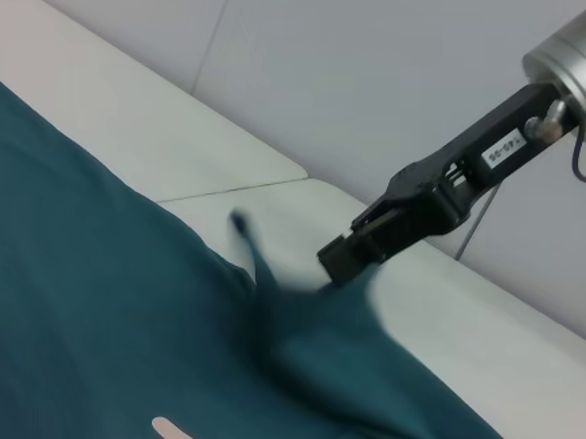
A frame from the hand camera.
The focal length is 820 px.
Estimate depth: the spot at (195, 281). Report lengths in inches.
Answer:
It's about 22.4 in away.
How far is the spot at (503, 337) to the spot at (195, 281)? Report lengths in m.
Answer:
That's roughly 0.304 m.
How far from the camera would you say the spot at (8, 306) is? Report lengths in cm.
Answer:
About 44.9 cm.
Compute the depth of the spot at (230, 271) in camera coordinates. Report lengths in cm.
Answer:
About 59.0 cm from the camera.
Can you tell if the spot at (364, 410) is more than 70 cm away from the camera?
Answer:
nope
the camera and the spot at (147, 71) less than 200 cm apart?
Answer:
yep
